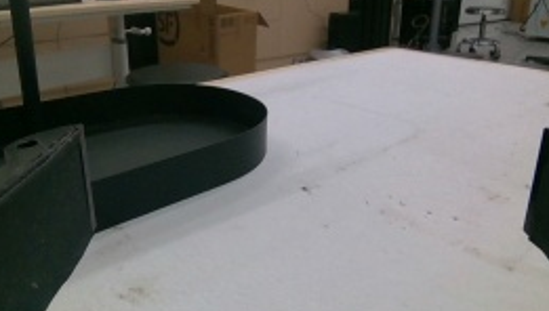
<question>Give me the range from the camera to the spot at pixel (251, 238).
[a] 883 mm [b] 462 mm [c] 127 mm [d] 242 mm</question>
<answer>[d]</answer>
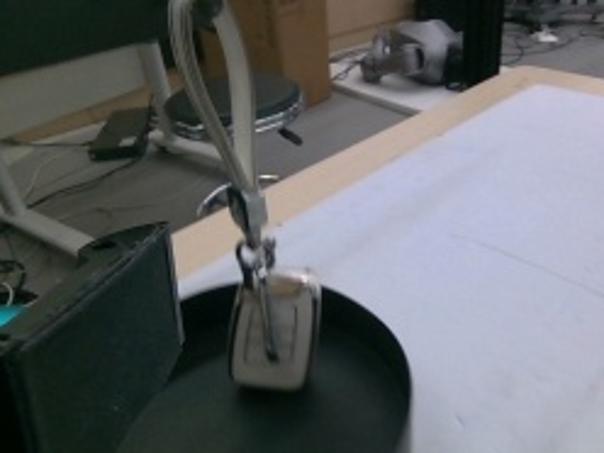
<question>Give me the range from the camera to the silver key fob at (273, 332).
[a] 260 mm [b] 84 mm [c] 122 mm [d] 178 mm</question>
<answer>[a]</answer>
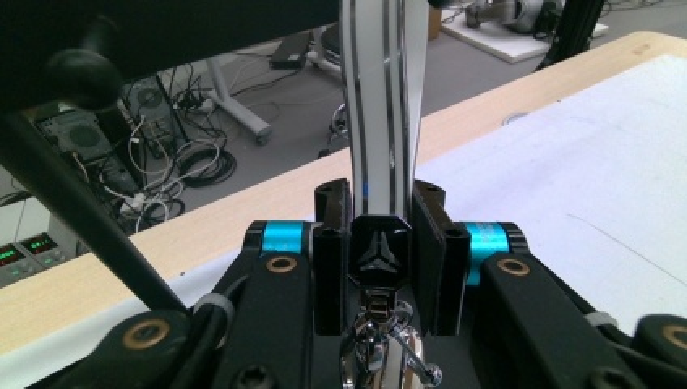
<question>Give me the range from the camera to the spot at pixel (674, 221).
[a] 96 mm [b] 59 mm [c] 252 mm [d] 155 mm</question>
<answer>[c]</answer>
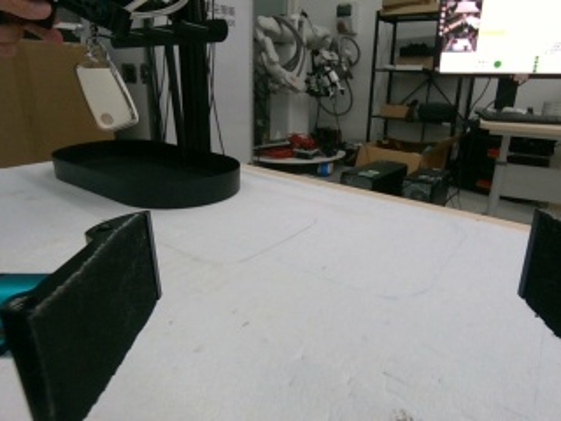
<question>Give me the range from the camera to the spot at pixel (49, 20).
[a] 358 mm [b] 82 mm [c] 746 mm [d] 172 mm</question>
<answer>[a]</answer>
